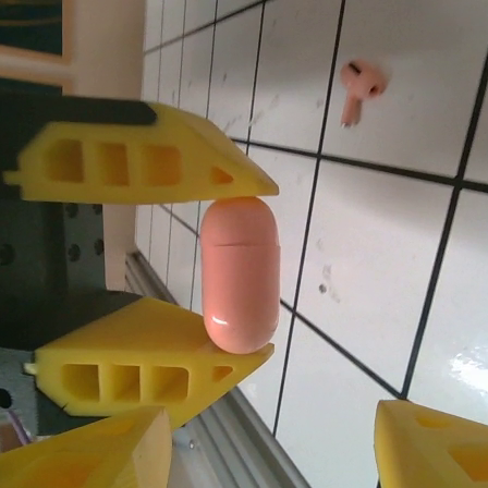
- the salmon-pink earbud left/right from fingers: Right by 0.046 meters.
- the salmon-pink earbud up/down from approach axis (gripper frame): Up by 0.060 meters.
